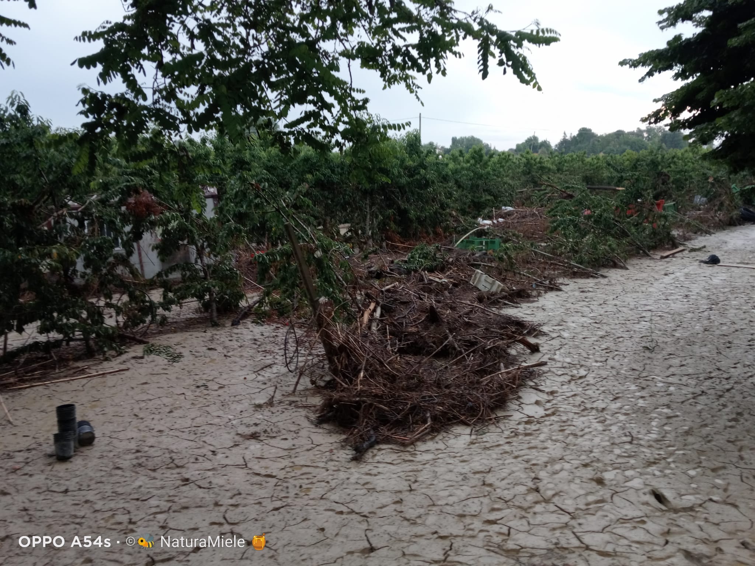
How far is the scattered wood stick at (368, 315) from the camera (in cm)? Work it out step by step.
Edge pixels: (373, 301), (361, 327)
Real size ≈ 36.0 cm
Apparent size = √((373 − 361)² + (327 − 301)²) = 29 px
Focal length ≈ 540 px
Depth = focal length × real size / apparent size = 540 × 36.0 / 29 = 670.3 cm
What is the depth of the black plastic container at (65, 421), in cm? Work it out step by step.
Edge pixels: (65, 404), (68, 433)
Real size ≈ 22.7 cm
Apparent size = √((68 − 65)² + (433 − 404)²) = 29 px
Depth = focal length × real size / apparent size = 540 × 22.7 / 29 = 422.7 cm
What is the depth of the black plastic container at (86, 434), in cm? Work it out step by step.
Edge pixels: (84, 420), (84, 446)
Real size ≈ 21.3 cm
Apparent size = 446 − 420 = 26 px
Depth = focal length × real size / apparent size = 540 × 21.3 / 26 = 442.4 cm
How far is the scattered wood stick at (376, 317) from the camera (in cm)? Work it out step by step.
Edge pixels: (379, 305), (372, 333)
Real size ≈ 35.9 cm
Apparent size = √((379 − 372)² + (333 − 305)²) = 29 px
Depth = focal length × real size / apparent size = 540 × 35.9 / 29 = 668.5 cm
